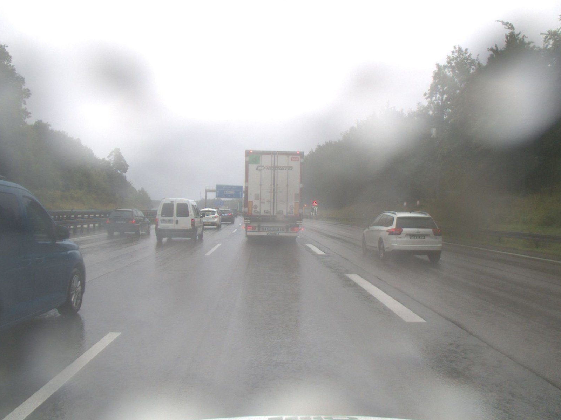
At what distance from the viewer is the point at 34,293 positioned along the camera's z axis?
6.40m

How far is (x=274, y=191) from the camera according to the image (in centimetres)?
2494

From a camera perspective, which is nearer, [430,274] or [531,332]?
[531,332]

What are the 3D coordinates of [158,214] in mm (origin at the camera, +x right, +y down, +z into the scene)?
(-5313, 165, 24688)

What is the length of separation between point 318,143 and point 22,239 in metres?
19.4

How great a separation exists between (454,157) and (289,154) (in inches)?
1037

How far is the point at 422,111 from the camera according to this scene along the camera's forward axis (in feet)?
177

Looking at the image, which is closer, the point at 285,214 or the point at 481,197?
the point at 285,214

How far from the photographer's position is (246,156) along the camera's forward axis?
2482cm

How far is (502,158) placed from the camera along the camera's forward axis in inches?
1758

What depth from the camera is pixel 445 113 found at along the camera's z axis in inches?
2135

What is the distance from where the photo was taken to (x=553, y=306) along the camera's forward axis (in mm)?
9162

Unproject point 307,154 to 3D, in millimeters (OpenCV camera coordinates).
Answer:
(1198, -2315, 24871)

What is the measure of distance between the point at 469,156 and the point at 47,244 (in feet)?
154

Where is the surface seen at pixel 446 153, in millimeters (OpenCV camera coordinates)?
(13829, -4507, 46984)

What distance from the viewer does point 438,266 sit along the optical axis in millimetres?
15761

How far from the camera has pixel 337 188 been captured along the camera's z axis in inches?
979

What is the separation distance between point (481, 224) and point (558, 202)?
473cm

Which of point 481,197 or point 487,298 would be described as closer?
point 487,298

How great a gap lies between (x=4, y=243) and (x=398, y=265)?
1186 cm

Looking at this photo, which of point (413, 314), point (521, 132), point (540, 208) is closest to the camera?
point (413, 314)

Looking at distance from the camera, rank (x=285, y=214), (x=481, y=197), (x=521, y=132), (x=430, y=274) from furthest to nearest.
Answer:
(x=481, y=197) > (x=521, y=132) > (x=285, y=214) > (x=430, y=274)

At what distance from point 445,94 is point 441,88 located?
64 cm
